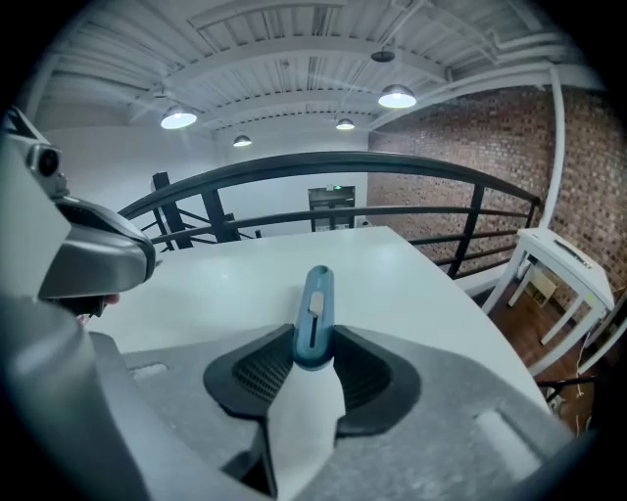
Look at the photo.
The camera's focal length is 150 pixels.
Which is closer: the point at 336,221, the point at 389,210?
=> point at 389,210
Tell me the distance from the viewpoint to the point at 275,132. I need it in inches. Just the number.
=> 172.2
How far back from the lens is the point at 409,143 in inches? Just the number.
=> 111.4
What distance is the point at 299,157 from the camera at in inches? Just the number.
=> 18.1
